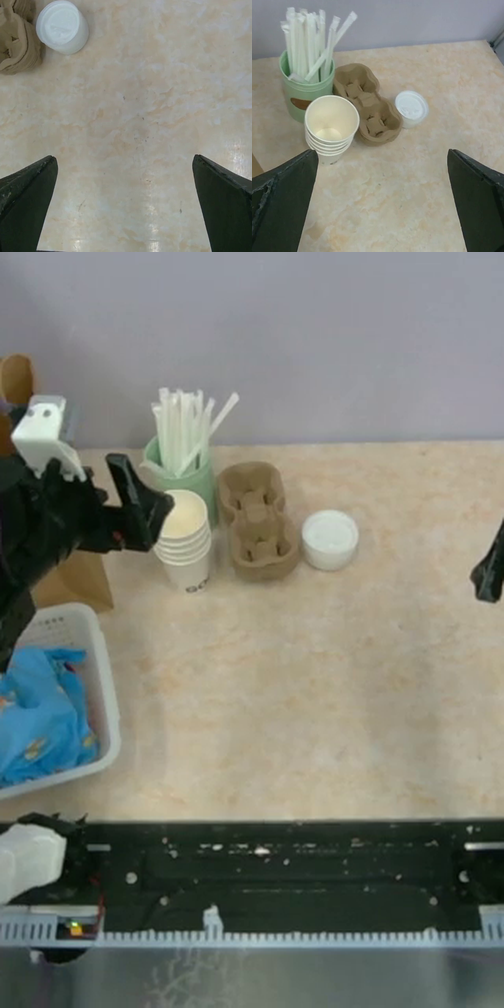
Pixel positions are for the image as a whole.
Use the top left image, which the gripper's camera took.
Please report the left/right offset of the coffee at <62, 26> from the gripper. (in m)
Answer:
left by 0.129
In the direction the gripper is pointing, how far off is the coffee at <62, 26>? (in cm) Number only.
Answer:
35.3
